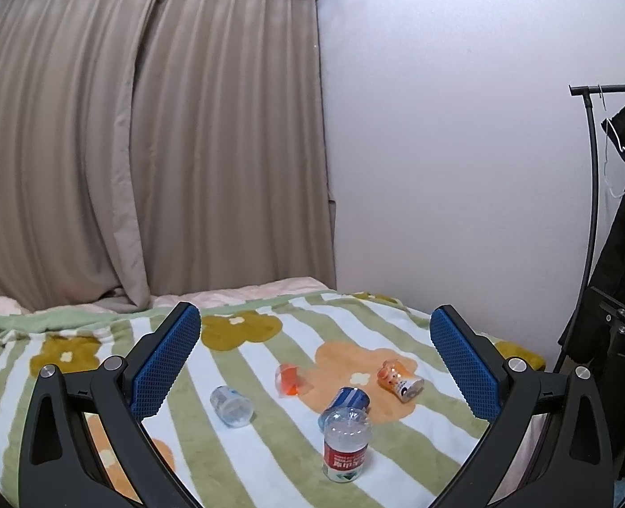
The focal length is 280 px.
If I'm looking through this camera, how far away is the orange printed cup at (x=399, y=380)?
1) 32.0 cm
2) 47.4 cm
2)
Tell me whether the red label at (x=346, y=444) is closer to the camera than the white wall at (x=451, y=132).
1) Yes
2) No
1)
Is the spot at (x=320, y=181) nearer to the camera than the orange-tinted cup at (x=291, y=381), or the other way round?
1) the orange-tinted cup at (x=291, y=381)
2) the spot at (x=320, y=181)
1)
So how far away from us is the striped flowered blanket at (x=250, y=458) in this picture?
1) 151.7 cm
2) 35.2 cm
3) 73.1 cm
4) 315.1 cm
2)
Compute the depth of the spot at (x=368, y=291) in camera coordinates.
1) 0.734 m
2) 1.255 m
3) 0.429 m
2)
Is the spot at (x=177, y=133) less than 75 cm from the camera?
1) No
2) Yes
1)
